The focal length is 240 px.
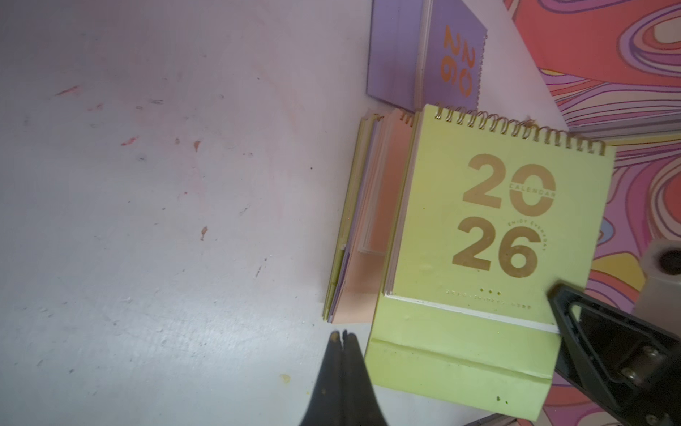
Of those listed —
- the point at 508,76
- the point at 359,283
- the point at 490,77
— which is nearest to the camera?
the point at 359,283

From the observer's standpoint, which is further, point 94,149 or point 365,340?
point 365,340

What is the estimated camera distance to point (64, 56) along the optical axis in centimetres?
14.1

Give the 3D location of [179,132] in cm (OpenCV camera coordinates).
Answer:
(-11.8, -5.5, 17.6)

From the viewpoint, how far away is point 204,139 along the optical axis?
0.607ft

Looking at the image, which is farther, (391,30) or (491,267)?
(391,30)

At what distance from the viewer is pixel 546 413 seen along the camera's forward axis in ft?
1.97

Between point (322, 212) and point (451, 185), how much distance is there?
0.12m

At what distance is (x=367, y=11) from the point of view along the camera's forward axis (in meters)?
0.26

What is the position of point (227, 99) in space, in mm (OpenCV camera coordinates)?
(-90, -85, 191)

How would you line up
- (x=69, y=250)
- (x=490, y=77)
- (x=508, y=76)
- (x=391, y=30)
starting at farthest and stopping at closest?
(x=508, y=76) > (x=490, y=77) > (x=391, y=30) > (x=69, y=250)

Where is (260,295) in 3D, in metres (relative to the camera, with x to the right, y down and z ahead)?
(-0.073, 0.070, 0.223)

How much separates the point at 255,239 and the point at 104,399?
0.460 ft

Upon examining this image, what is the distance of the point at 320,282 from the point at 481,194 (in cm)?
16.9

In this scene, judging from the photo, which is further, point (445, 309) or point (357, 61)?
point (357, 61)

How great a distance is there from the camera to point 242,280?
8.34 inches

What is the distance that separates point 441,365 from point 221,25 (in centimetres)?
30.6

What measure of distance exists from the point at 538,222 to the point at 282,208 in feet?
0.70

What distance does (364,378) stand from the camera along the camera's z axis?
0.07 meters

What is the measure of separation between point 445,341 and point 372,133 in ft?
0.63

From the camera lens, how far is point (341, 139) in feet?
0.84

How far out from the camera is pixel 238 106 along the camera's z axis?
0.20 metres

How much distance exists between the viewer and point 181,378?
193 mm
